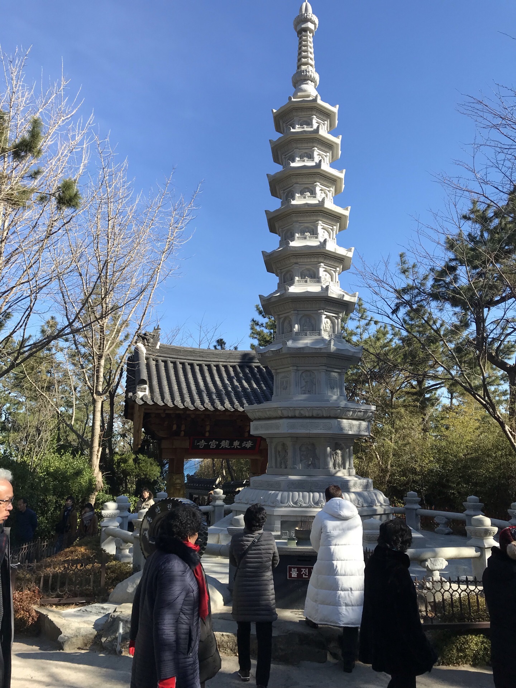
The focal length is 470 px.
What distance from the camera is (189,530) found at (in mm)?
2727

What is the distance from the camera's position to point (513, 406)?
11.7 metres

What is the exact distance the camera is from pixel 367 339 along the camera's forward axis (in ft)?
65.4

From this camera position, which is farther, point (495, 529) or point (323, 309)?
point (323, 309)

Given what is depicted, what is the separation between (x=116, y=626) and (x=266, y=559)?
2.04 m

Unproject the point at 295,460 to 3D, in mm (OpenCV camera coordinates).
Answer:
(671, 2065, 8281)

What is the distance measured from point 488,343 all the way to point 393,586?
9.13 metres

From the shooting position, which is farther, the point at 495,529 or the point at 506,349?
the point at 506,349

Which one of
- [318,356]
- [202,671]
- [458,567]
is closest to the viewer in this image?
[202,671]

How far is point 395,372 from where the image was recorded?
55.6 ft

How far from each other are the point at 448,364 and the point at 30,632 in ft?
35.1

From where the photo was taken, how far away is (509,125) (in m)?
5.99

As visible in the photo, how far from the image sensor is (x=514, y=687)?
10.0 ft

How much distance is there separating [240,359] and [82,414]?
51.0 ft

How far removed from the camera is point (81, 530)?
35.2 feet

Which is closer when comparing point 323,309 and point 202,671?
point 202,671

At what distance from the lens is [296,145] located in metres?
10.1

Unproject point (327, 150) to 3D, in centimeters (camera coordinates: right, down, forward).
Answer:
(154, -428, 1034)

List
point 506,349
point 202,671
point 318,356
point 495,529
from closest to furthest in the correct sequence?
point 202,671
point 495,529
point 318,356
point 506,349

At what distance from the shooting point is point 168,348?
15.3m

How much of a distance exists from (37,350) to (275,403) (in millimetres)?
3991

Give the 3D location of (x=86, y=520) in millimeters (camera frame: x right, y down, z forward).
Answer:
(-3889, 3986, 10555)

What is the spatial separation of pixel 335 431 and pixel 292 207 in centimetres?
455
